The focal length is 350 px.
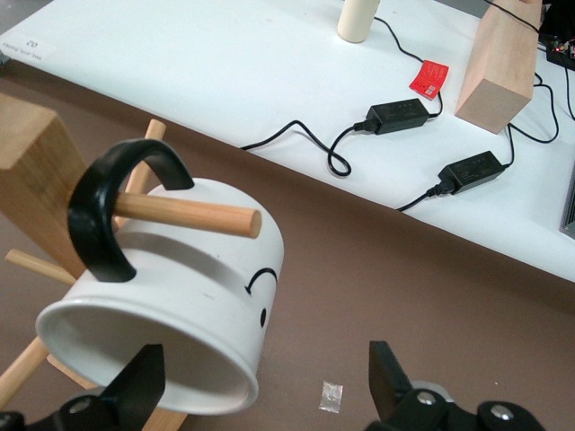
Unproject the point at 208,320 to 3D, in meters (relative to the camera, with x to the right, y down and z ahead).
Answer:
(-0.030, 0.037, 0.126)

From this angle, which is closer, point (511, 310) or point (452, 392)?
point (452, 392)

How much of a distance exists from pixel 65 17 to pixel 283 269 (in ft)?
2.047

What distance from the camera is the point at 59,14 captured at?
2.089ft

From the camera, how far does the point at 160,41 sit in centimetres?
64.8

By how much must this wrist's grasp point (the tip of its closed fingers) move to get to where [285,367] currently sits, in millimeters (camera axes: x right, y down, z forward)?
(4, 109, 236)

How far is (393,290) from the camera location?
18.57 inches

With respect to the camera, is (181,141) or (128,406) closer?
(128,406)

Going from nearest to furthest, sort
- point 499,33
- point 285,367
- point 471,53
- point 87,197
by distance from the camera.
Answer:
1. point 87,197
2. point 285,367
3. point 499,33
4. point 471,53

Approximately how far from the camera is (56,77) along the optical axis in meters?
0.558

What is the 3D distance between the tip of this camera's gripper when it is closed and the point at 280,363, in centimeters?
25.9

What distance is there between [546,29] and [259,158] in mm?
923

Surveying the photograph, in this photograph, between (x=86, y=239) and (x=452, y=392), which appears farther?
(x=452, y=392)

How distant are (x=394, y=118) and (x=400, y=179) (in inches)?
4.55

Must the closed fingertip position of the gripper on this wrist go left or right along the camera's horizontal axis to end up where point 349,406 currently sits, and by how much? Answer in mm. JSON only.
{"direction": "right", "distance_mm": 78}

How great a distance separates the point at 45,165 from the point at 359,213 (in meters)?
0.451

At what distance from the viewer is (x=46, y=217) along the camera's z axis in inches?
4.71

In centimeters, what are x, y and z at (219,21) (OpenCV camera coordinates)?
(-14.4, -40.5, 70.6)

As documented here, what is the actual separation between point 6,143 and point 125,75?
1.906ft

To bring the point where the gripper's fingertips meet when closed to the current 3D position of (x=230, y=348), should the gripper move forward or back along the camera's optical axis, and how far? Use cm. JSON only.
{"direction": "back", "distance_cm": 3.7}

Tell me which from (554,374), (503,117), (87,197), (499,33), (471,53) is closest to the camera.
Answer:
(87,197)

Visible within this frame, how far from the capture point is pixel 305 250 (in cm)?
47.6

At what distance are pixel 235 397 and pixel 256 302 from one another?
4.6 centimetres

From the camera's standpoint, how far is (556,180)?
649mm

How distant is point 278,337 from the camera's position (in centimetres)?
41.5

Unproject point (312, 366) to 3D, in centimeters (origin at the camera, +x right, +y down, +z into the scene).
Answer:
(2.5, 17.2, 40.5)

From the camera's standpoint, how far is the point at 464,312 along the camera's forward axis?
0.474 metres
